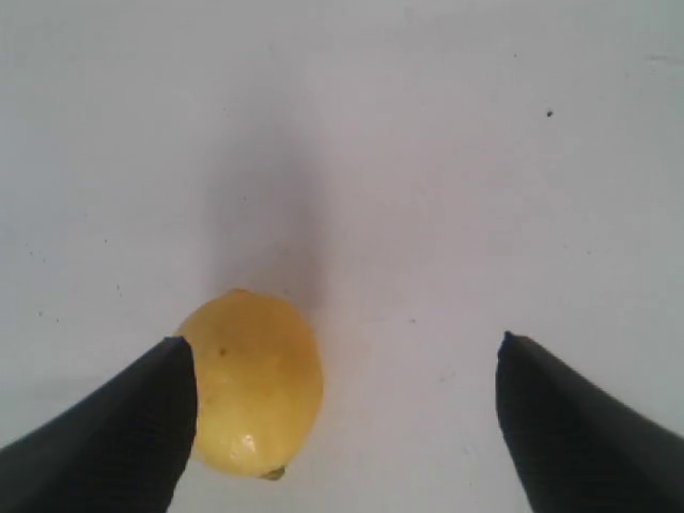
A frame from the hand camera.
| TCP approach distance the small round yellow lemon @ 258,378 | 3.6 centimeters |
